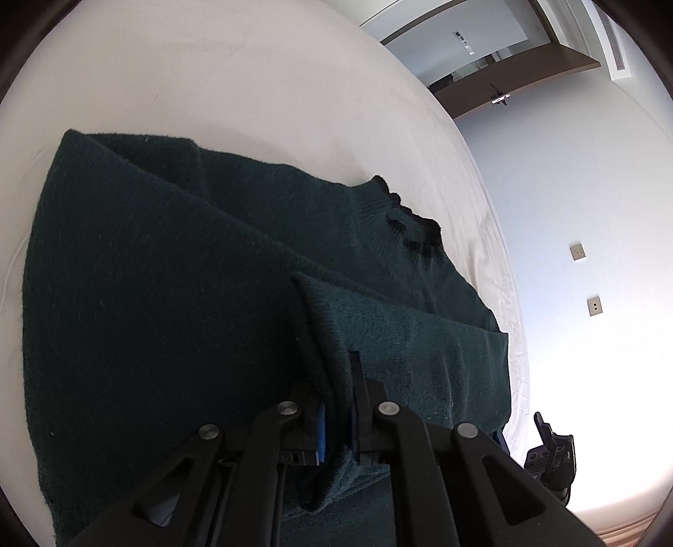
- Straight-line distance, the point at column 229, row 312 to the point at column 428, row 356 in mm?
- 139 millimeters
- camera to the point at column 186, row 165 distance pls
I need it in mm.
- 88 millimeters
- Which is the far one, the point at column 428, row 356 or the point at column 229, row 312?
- The point at column 428, row 356
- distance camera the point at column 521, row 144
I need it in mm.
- 1259 millimeters
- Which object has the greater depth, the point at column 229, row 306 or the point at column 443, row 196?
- The point at column 443, row 196
